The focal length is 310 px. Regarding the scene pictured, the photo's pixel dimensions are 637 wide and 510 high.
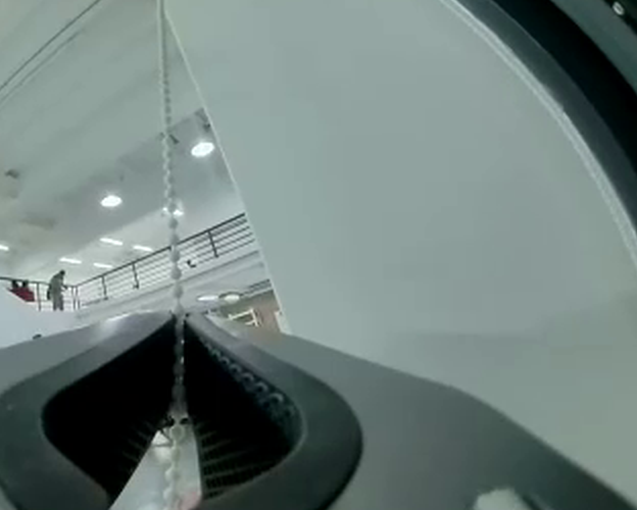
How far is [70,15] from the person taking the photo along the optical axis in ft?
2.592

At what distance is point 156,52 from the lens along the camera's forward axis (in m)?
1.267

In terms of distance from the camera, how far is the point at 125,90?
54.84 inches

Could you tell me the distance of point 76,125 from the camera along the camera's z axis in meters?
1.419

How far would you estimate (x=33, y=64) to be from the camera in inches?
34.44

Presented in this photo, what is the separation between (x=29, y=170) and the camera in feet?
4.931

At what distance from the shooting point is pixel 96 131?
1.487m

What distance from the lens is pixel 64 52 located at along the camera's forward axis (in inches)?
36.73
